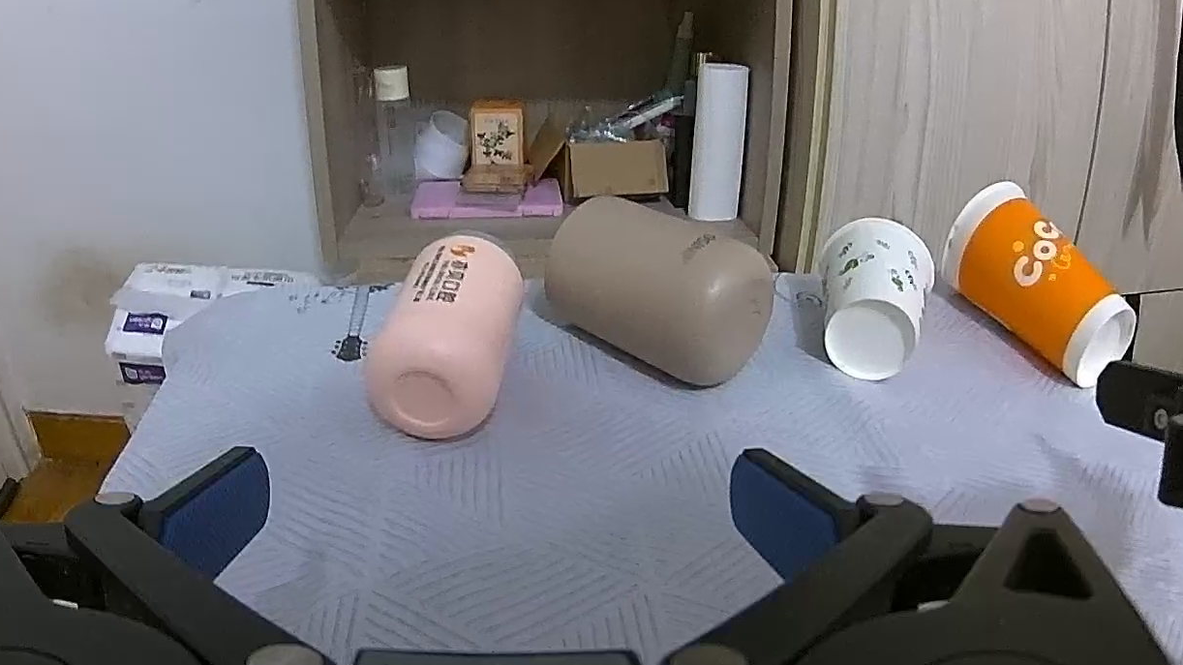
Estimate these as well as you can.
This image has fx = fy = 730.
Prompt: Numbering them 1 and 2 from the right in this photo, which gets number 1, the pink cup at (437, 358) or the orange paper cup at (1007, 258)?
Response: the orange paper cup

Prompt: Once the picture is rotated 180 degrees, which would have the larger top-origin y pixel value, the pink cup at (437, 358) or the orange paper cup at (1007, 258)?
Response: the orange paper cup

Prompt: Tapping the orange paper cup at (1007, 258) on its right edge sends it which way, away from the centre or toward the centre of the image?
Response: toward the centre

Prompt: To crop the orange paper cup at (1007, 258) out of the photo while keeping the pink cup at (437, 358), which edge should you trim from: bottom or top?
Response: top

